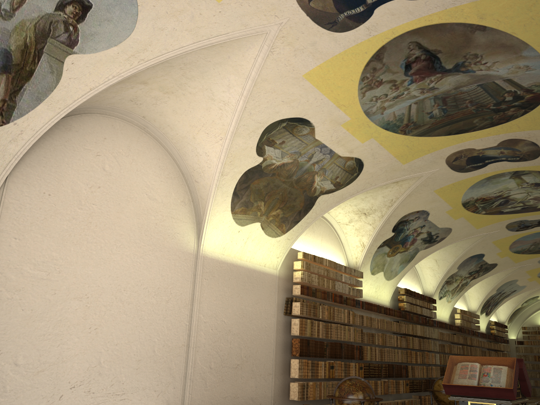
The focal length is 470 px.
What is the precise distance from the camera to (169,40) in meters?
8.10

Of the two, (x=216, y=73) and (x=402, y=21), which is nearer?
(x=402, y=21)

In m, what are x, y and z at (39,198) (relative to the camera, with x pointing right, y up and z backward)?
(-4.08, 0.07, -8.43)

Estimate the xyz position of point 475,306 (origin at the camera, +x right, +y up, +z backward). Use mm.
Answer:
(12605, -6394, -28988)

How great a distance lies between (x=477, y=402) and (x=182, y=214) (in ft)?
23.7

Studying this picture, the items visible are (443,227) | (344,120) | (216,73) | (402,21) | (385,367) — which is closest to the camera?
(402,21)

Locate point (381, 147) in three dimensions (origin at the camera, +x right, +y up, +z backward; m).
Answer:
(2.92, 1.46, -12.50)

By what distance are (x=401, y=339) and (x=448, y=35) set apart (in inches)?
522

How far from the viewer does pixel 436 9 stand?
26.4 ft

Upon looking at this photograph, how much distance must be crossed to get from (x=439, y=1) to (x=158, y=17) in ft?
15.0

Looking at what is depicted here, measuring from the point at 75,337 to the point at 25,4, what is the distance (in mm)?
5538

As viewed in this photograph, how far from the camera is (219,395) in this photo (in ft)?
36.3

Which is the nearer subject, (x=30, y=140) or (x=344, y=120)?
(x=30, y=140)

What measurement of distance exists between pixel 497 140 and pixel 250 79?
23.5ft

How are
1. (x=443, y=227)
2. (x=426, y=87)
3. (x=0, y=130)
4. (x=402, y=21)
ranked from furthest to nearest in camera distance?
(x=443, y=227), (x=426, y=87), (x=402, y=21), (x=0, y=130)

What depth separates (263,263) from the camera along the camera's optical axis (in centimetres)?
1317

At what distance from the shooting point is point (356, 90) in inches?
404

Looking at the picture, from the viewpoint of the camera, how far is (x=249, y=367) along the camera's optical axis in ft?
39.5

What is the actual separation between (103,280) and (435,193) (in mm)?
11000

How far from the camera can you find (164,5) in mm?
7544

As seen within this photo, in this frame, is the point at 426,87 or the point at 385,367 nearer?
the point at 426,87

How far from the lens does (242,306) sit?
40.0ft

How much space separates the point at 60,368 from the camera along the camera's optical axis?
824 cm
